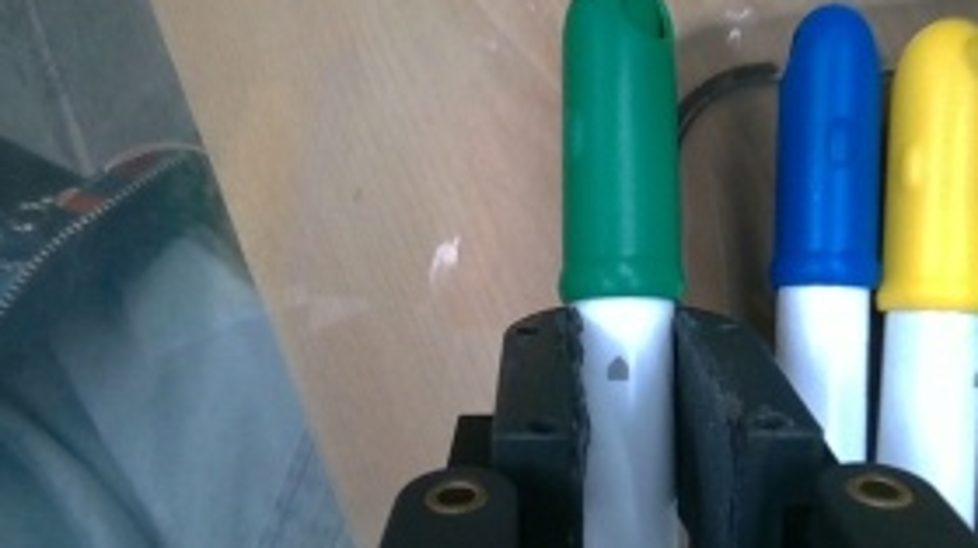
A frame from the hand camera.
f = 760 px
Question: From the camera's viewpoint, should the green cap at (619,158) be moved right or left to close the sideways gap to the blue cap at (826,221)?
(a) left
(b) right
Answer: b

Question: If the aim is to nudge the green cap at (619,158) so it ends up nearer the blue cap at (826,221), should the gripper contact the green cap at (619,158) on its right or left side from the camera's perspective?
(a) left
(b) right
Answer: a

